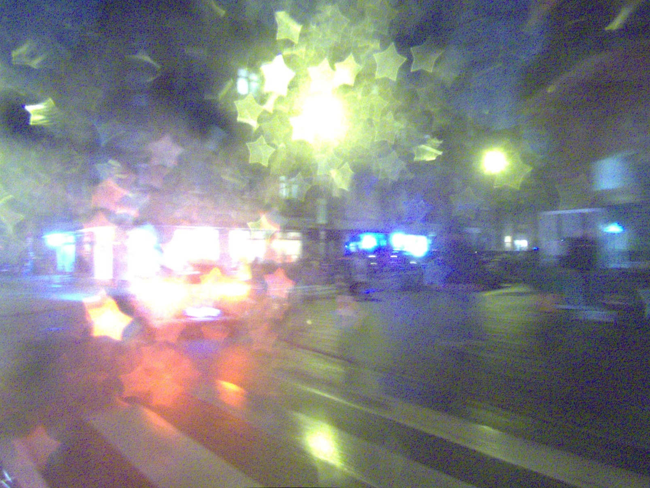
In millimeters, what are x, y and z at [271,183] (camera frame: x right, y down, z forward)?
(-3184, -3495, 23928)

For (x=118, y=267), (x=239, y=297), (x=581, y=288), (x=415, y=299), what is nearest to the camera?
(x=239, y=297)

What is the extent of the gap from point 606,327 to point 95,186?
88.9 feet

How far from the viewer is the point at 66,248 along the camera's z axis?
29763 mm

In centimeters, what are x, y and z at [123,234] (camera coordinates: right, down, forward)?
(-1163, -55, 2257)

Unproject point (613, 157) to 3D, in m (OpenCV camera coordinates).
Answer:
(5.71, -1.68, 8.51)

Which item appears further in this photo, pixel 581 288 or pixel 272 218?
pixel 272 218

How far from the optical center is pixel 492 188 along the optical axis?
49633mm

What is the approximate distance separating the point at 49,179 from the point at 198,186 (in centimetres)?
1905

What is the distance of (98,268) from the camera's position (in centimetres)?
2534

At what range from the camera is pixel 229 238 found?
26.1 metres

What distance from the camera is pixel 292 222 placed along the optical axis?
100 ft

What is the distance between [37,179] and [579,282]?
43871 mm

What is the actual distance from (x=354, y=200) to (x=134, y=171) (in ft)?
63.0

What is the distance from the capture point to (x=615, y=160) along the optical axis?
8326mm

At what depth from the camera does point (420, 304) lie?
11.7 m

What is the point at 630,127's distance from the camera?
795 cm

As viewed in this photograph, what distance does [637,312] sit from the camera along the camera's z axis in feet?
22.2

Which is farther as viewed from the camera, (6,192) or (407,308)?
(6,192)

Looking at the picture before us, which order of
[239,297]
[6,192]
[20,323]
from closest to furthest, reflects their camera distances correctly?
[239,297] → [20,323] → [6,192]

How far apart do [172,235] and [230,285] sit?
17781 millimetres

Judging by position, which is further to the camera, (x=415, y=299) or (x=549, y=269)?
(x=415, y=299)

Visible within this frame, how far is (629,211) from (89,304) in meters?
14.4
